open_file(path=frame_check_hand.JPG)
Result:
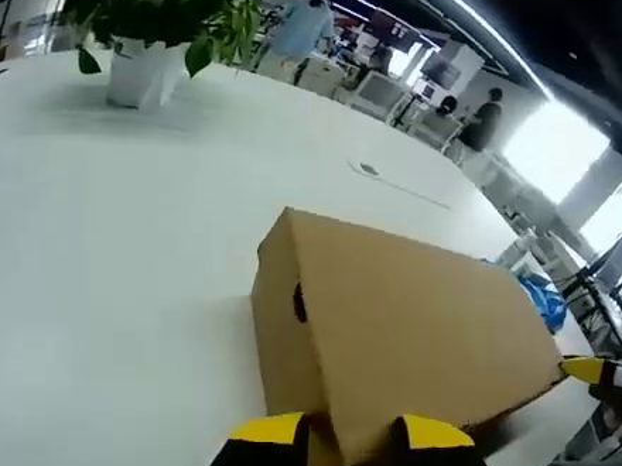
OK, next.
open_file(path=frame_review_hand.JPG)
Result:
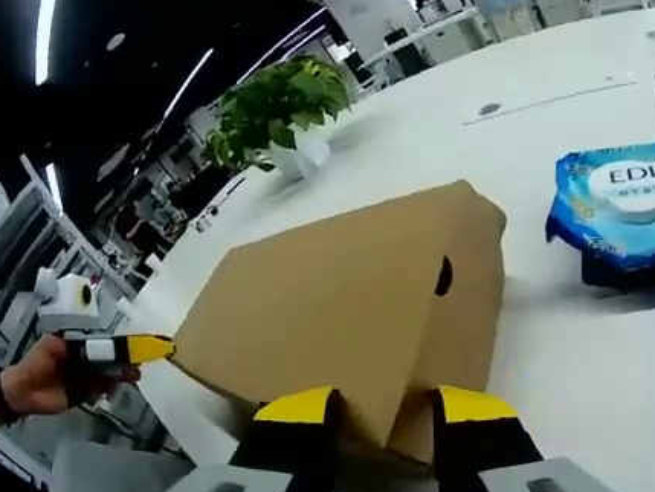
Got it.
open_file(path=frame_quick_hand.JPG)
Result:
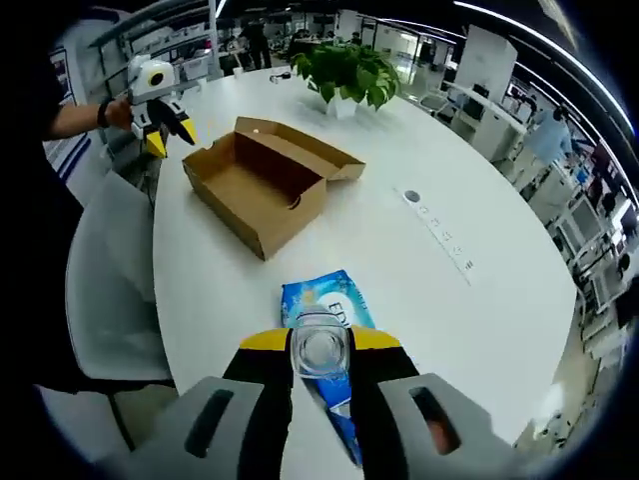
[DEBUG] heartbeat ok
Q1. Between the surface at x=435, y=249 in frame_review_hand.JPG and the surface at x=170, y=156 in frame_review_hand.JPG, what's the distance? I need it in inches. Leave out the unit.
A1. 270.0

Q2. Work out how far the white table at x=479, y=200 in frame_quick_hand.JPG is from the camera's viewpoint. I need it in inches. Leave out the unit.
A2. 19.4

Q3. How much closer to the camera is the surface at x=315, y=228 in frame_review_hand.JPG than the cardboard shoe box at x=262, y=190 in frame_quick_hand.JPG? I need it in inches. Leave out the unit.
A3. 8.4

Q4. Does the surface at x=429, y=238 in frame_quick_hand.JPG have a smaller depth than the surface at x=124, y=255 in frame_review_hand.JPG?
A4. Yes

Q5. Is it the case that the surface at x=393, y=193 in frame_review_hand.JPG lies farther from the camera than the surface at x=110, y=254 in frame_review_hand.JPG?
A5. No

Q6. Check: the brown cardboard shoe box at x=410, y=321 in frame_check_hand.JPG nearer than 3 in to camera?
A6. No

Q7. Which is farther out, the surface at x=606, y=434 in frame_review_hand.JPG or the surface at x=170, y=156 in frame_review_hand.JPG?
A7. surface at x=170, y=156 in frame_review_hand.JPG

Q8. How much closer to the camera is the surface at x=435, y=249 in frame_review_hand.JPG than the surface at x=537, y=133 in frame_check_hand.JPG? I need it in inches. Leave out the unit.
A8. 138.0

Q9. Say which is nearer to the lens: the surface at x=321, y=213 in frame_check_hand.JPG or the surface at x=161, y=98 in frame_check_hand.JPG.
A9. surface at x=321, y=213 in frame_check_hand.JPG

